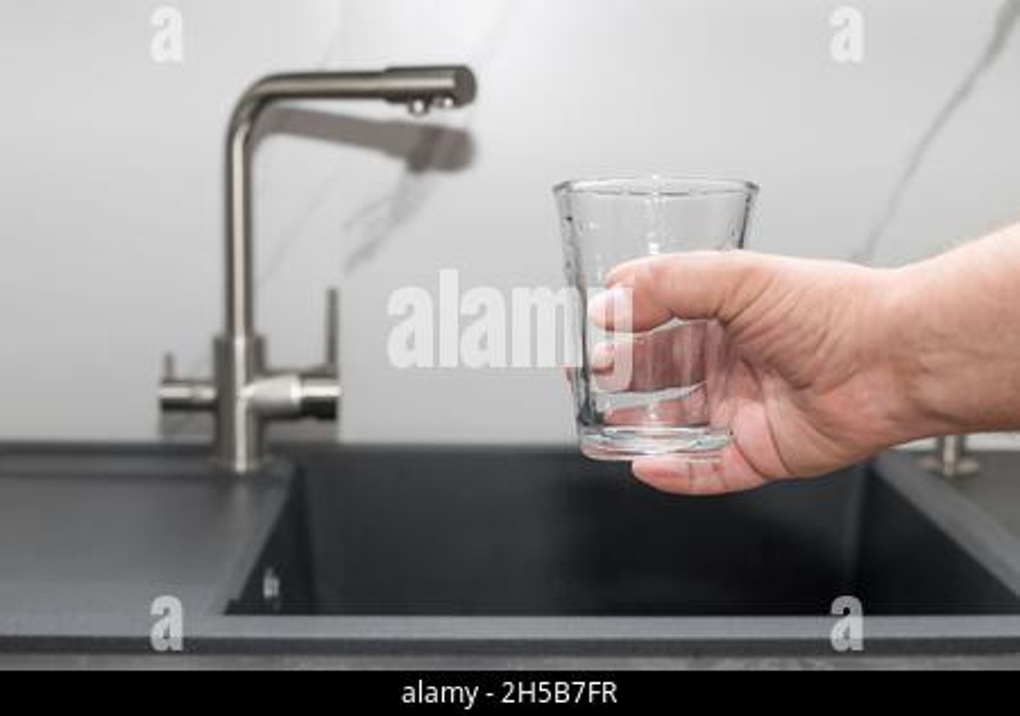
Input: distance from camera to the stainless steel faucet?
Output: Around 1.57 m
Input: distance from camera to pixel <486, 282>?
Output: Around 1.67 m
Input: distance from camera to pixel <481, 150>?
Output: Around 1.66 m
